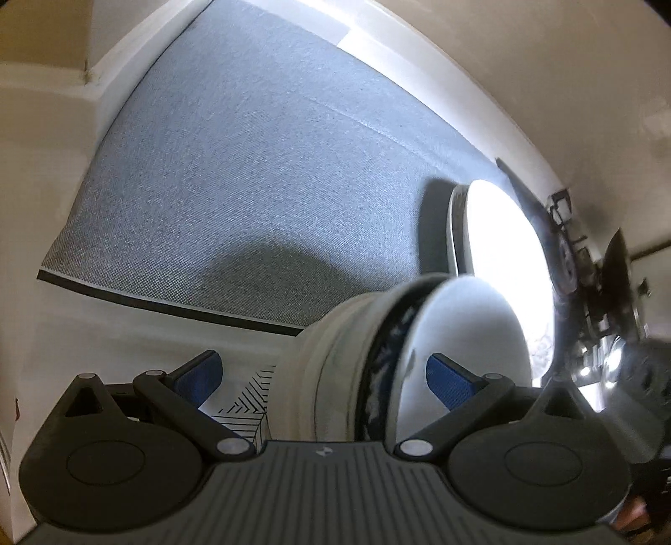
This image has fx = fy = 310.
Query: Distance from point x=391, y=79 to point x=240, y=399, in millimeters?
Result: about 372 millimeters
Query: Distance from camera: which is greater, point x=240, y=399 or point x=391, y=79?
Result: point x=391, y=79
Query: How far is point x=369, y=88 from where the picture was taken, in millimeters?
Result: about 289 millimeters
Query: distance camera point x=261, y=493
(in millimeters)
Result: about 46 millimeters
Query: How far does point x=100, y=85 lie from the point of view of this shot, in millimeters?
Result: about 98 millimeters
